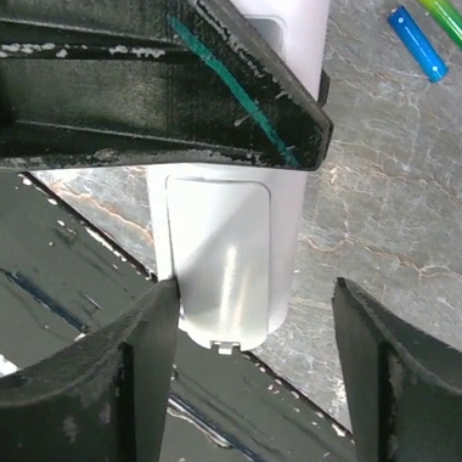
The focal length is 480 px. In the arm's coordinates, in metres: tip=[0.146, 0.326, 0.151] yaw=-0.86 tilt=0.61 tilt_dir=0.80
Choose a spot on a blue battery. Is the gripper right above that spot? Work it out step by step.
Blue battery: pixel (417, 43)
Spot straight below the gripper: (254, 288)
Gap right in the image ~ 0.077 m
Gap up in the image ~ 0.084 m
Image right, in the arm's axes = (cos(yaw), sin(yaw)) = (cos(-0.86), sin(-0.86)) = (0.652, -0.758)
Image up, in the arm's axes = (-sin(yaw), cos(yaw)) = (0.758, 0.652)
Move = gap right * image right + gap up * image up = 0.077 * (0.652, -0.758) + 0.084 * (0.758, 0.652) = (0.114, -0.004) m
New position = tip + move = (0.146, 0.326) + (0.114, -0.004) = (0.260, 0.322) m
Length of the move = sqrt(0.114**2 + (-0.004)**2) = 0.114 m
Lined up (within 0.02 m)? 0.114 >= 0.02, so no
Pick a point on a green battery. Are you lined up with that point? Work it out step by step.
Green battery: pixel (446, 15)
Spot straight below the gripper: (254, 288)
Gap right in the image ~ 0.091 m
Gap up in the image ~ 0.098 m
Image right, in the arm's axes = (cos(yaw), sin(yaw)) = (cos(-0.86), sin(-0.86)) = (0.652, -0.758)
Image up, in the arm's axes = (-sin(yaw), cos(yaw)) = (0.758, 0.652)
Move = gap right * image right + gap up * image up = 0.091 * (0.652, -0.758) + 0.098 * (0.758, 0.652) = (0.134, -0.005) m
New position = tip + move = (0.146, 0.326) + (0.134, -0.005) = (0.280, 0.321) m
Length of the move = sqrt(0.134**2 + (-0.005)**2) = 0.134 m
Lined up (within 0.02 m)? 0.134 >= 0.02, so no
